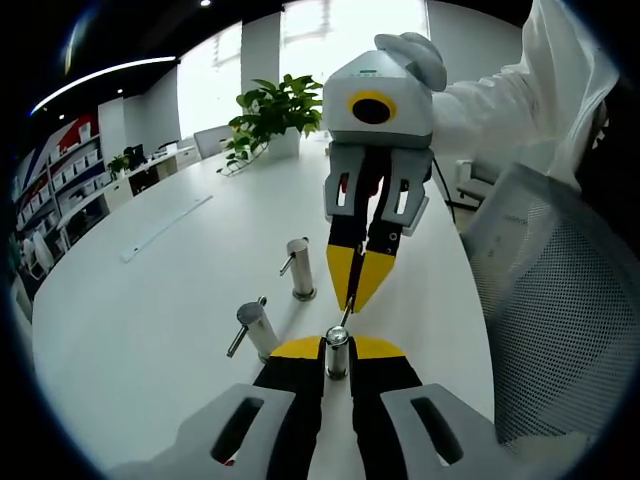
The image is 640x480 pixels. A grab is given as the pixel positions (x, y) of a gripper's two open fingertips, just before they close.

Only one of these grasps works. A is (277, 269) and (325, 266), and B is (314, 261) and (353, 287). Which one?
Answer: A

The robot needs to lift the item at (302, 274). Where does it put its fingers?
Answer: [[283, 258], [315, 284]]

